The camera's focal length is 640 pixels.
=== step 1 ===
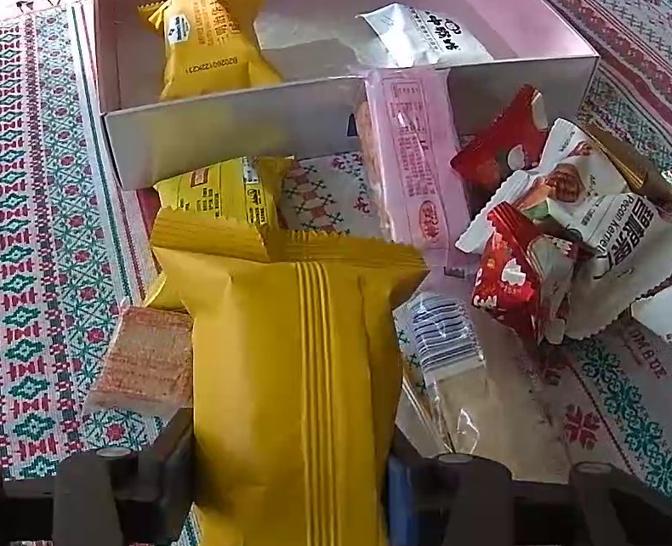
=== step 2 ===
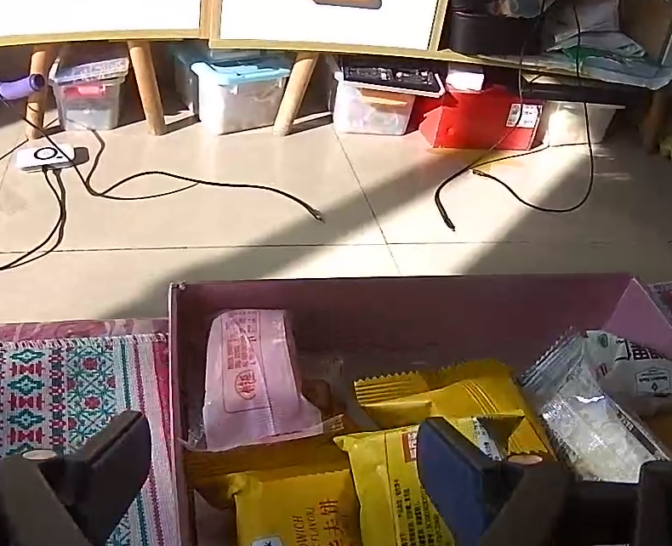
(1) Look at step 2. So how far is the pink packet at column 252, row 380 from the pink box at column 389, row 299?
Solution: As the crow flies, the pink packet at column 252, row 380 to the pink box at column 389, row 299 is 100 millimeters.
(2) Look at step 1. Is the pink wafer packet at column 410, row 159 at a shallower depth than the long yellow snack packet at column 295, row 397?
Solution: No
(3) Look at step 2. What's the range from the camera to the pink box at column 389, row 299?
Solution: The camera sees the pink box at column 389, row 299 at a depth of 302 millimeters.
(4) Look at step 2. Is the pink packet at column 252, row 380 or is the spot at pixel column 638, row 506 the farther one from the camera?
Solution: Of the two, the pink packet at column 252, row 380 and the spot at pixel column 638, row 506, the farther is the pink packet at column 252, row 380.
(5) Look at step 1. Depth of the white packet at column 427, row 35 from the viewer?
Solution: Measured from the camera, the white packet at column 427, row 35 is 345 millimeters away.
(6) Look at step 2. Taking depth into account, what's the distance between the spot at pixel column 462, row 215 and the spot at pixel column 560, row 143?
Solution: In the real scene, the spot at pixel column 462, row 215 and the spot at pixel column 560, row 143 are separated by 419 millimeters, point to point.
